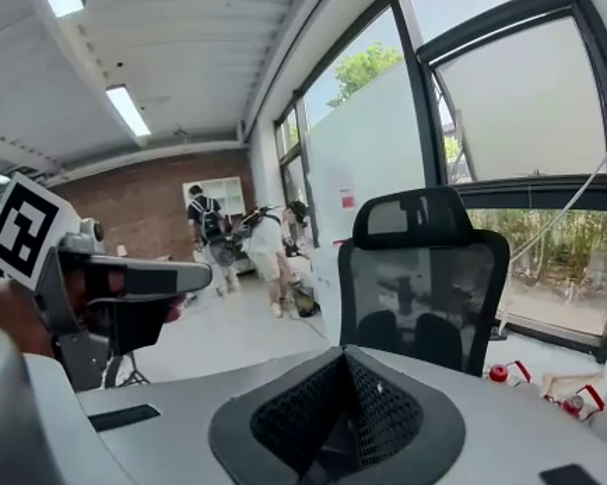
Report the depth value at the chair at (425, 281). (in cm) about 50.5 centimetres
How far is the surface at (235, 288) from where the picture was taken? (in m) about 3.413 metres
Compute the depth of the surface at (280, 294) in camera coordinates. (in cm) about 245.2 centimetres
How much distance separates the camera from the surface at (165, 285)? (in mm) about 156 millimetres
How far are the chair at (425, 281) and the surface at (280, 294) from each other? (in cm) about 209.9 centimetres
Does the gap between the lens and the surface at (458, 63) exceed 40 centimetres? yep
